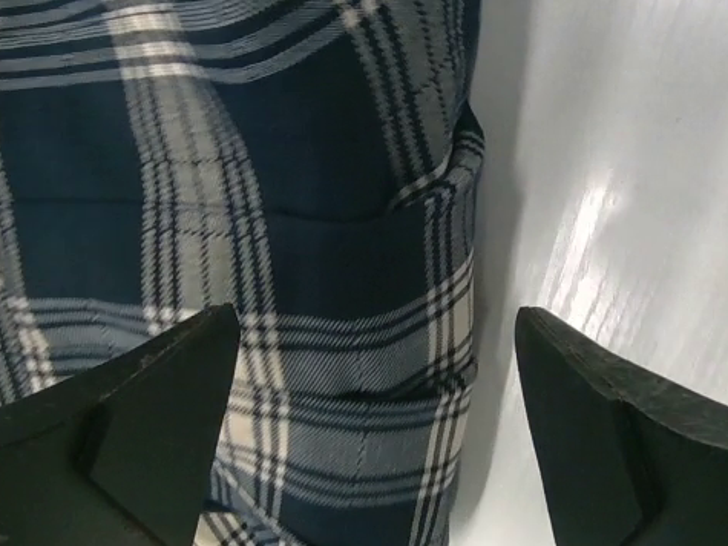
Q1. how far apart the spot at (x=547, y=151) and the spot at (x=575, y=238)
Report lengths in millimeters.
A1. 29

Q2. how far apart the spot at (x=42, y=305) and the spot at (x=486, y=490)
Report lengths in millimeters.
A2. 175

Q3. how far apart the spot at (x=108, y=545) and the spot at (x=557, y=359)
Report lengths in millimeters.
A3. 80

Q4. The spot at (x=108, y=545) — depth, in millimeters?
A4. 90

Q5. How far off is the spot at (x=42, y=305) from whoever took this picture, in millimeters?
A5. 217

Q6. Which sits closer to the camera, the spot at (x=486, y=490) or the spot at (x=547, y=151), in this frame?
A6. spot at (x=547, y=151)

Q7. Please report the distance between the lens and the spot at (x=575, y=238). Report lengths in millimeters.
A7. 186

